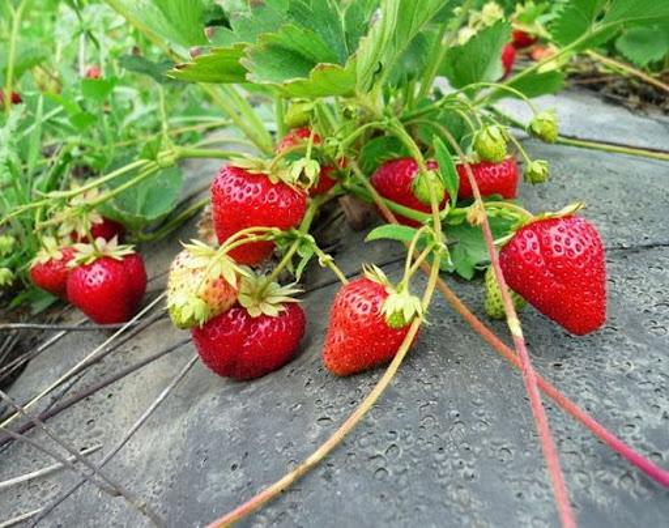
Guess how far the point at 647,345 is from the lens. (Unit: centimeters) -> 37.2 centimeters
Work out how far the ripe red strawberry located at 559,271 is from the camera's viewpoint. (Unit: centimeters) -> 37.4 centimeters
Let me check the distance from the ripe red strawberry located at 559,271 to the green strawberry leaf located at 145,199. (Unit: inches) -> 10.5 inches
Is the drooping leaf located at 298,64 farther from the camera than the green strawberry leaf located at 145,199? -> No
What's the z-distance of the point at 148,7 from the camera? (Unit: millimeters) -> 456 millimeters
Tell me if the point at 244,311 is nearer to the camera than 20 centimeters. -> No
